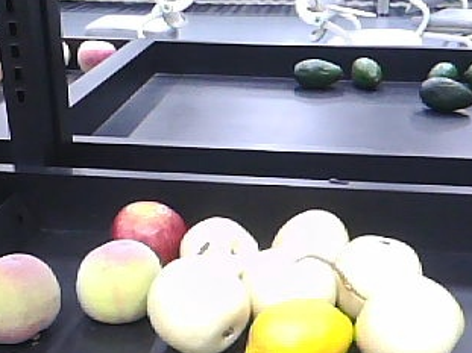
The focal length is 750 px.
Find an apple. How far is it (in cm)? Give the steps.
Pixel: (117, 271)
Opposite edges: (101, 322), (129, 240)
Apparent span = √((129 − 101)² + (322 − 240)²) = 87 px
Actual span ≈ 7.8 cm
Distance from the camera = focal length × actual span ÷ apparent span = 750 × 7.8 ÷ 87 = 67.2 cm
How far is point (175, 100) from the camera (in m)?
1.395
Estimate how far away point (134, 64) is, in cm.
141.8
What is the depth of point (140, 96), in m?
1.416
